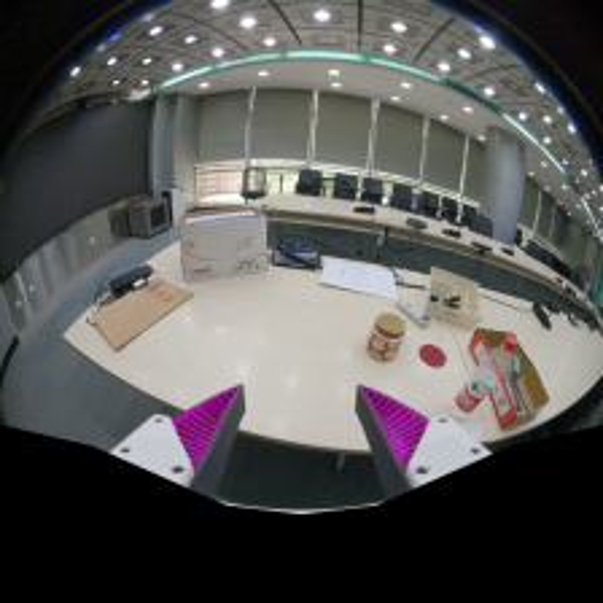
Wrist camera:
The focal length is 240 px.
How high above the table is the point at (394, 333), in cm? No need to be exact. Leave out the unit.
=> 9
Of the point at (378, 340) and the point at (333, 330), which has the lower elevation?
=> point at (333, 330)
